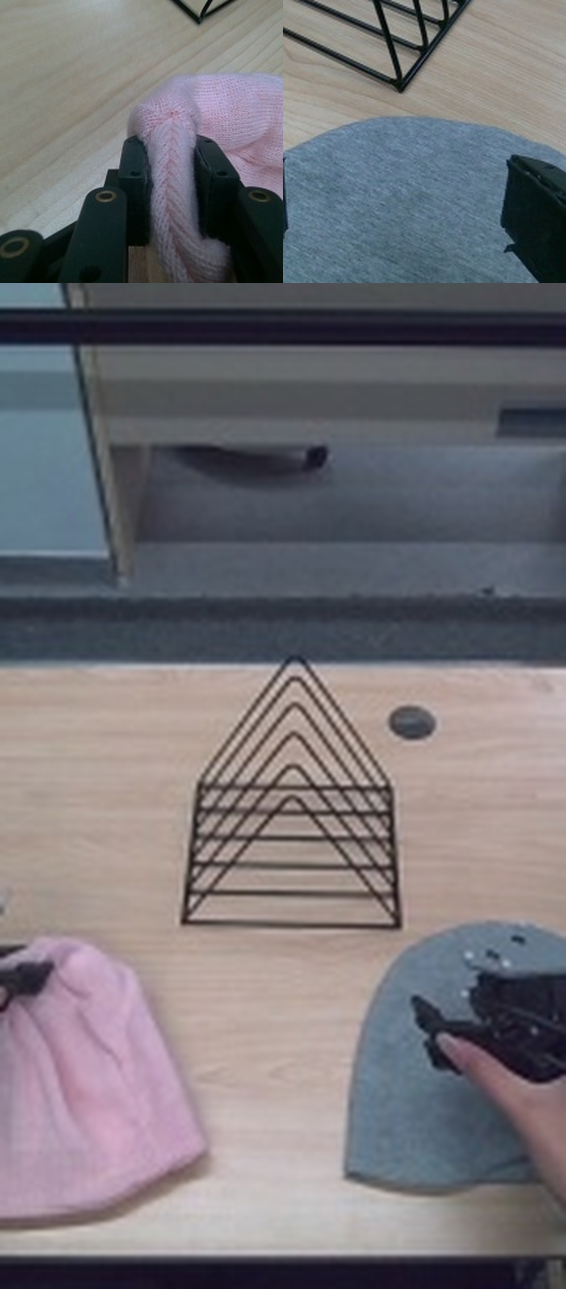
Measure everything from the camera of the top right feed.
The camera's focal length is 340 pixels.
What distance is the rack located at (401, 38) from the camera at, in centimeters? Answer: Maybe 21.6 centimeters.
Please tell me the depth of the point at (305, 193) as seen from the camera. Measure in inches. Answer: Looks like 5.7 inches.
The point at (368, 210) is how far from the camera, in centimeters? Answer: It's about 14.7 centimeters away.
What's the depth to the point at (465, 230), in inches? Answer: It's about 6.0 inches away.
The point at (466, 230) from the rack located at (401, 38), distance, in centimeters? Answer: Roughly 12.6 centimeters in a straight line.
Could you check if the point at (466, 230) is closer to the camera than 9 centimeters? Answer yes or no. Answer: no
